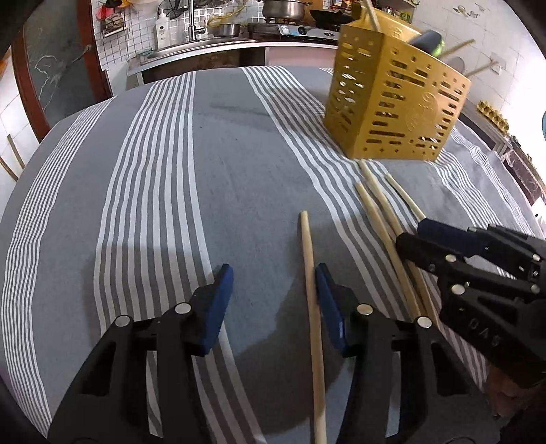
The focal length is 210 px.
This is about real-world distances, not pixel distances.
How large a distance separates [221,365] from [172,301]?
0.045 m

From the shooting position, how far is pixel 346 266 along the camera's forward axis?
0.126 metres

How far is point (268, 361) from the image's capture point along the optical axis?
0.091m

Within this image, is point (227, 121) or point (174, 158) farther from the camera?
point (227, 121)

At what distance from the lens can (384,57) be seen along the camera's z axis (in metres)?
0.109

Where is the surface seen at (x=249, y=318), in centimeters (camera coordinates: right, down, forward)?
(-1.2, 5.4, 10.4)

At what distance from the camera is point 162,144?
0.601 feet

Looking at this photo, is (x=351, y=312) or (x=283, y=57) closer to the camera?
(x=351, y=312)

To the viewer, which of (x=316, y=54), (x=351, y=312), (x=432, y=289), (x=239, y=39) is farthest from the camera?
(x=316, y=54)

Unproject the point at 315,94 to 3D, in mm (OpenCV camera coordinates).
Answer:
(66, -190, 279)

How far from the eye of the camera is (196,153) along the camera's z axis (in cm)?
17.7

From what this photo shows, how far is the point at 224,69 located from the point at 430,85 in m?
0.362

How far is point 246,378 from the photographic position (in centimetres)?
8.5

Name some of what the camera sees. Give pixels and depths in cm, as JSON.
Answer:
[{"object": "lone chopstick", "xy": [309, 269], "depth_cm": 12.1}, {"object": "yellow slotted holder", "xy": [392, 102], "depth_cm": 14.4}, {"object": "kitchen counter", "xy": [204, 51], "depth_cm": 59.6}]

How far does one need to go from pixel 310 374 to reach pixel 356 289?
5.8cm

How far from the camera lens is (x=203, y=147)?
7.17 inches

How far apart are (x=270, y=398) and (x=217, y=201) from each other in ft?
0.428

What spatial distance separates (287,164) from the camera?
0.579 ft
